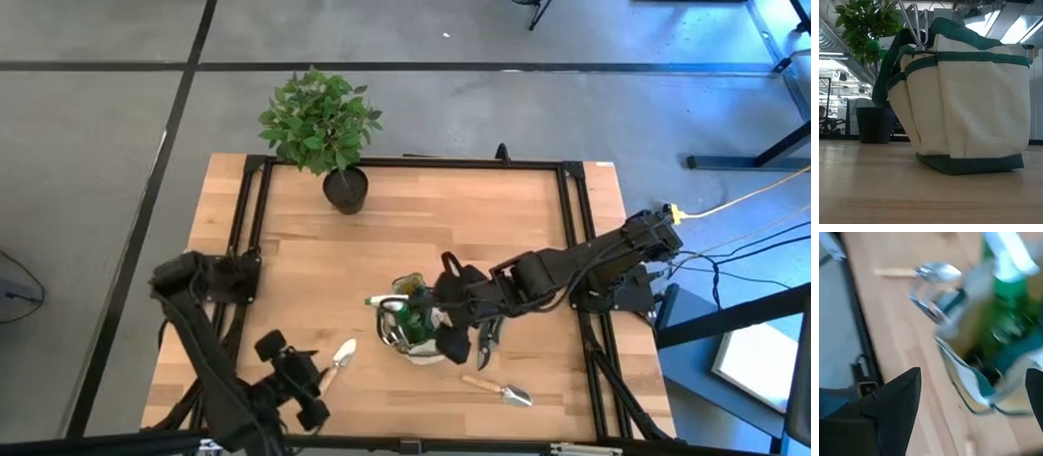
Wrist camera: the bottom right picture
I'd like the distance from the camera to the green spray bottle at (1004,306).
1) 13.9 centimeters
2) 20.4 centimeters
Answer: 2
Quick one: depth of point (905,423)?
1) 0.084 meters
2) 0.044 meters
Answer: 1
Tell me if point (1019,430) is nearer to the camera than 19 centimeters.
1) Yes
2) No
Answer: 2
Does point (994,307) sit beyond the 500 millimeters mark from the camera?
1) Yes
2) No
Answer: 2
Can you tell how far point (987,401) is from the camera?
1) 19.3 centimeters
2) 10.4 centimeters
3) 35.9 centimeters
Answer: 1
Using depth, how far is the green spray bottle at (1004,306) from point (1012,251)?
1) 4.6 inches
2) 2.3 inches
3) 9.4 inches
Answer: 2
